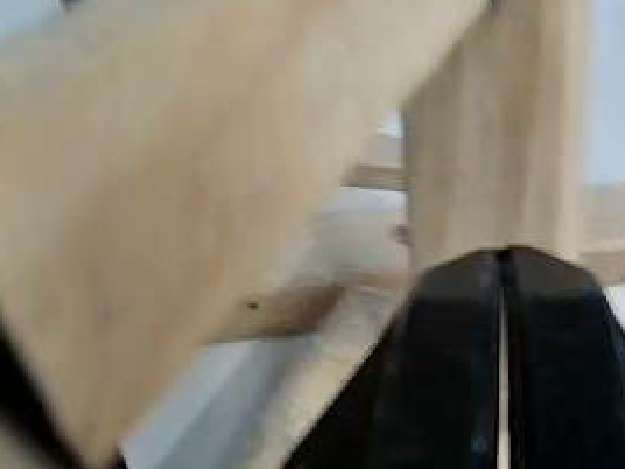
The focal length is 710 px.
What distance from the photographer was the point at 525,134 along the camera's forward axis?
13.6 cm

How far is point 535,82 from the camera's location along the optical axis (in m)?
0.131

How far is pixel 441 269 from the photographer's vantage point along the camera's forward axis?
0.086 metres

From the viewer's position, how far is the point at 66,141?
0.084 m

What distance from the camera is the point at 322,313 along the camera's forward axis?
0.216 metres

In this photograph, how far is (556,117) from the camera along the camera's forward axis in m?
0.133
